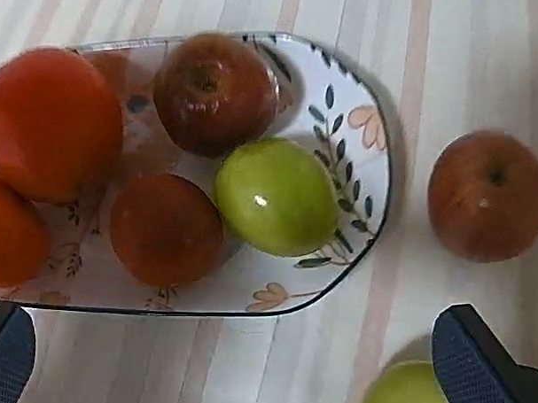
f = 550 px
[request] To pick up the green apple near (x=276, y=200), how wide is it across? Tell me briefly.
[reply] Best guess: 5.3 cm.
[request] distance camera the green apple near (x=276, y=200)
Answer in a sentence.
[reply] It's 24.6 cm away.
[request] What is the true 3D distance from the green apple near (x=276, y=200) to the reddish apple near (x=488, y=192)? Tell me briefly.
[reply] Roughly 9.8 cm in a straight line.
